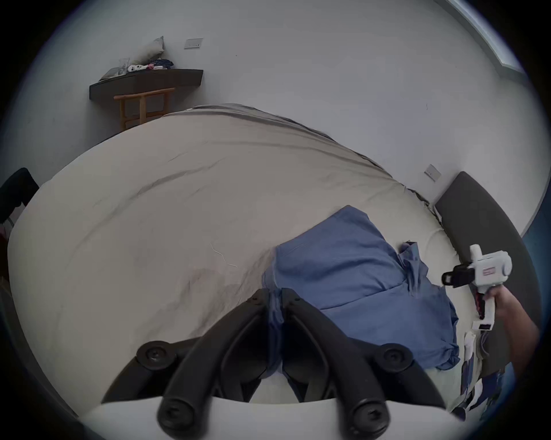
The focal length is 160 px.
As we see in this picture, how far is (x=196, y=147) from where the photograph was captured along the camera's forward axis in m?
0.416

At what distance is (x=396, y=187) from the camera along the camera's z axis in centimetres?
86.0

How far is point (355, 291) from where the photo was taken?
243mm

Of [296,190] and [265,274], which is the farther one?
[296,190]

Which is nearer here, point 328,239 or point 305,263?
point 305,263

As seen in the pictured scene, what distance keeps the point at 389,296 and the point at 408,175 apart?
1.234m

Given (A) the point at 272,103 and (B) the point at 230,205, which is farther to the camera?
(A) the point at 272,103

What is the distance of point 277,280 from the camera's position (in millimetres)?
224

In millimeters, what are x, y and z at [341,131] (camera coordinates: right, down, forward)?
(457, -622, 960)

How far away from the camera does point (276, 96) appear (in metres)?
0.908

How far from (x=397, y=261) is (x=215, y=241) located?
413 millimetres

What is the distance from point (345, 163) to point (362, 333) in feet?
2.385

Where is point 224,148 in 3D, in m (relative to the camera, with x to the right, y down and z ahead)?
(-0.157, -0.222, 0.453)

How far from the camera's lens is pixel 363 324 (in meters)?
0.203

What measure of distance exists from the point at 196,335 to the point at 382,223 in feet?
1.799

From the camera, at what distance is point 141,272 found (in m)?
0.167

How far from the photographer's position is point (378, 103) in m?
0.746

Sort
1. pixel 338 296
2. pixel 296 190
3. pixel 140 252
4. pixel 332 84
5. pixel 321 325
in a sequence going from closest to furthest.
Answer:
pixel 321 325 < pixel 140 252 < pixel 338 296 < pixel 296 190 < pixel 332 84

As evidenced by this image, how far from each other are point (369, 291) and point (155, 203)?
424 millimetres

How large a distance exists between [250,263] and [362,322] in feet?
0.675

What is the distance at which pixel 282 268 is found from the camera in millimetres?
240

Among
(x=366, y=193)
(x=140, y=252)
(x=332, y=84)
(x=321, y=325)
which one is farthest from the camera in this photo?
(x=332, y=84)

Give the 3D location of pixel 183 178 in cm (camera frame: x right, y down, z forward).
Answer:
(-20.0, -9.1, 31.2)
